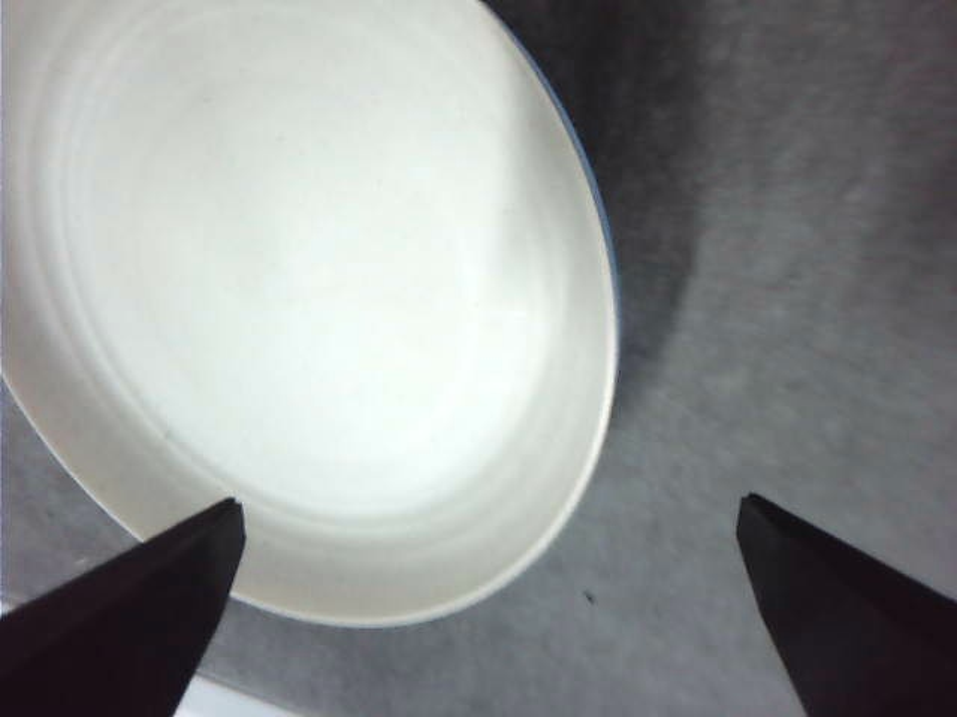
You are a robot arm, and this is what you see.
fingers to the white plate at (x=301, y=299) forward along the gripper's pointing direction (cm): 10.3
the white plate at (x=301, y=299) side relative to gripper (left/right): left
the white plate at (x=301, y=299) vertical alignment error from the gripper's centerline, hand camera (cm): up by 1.1
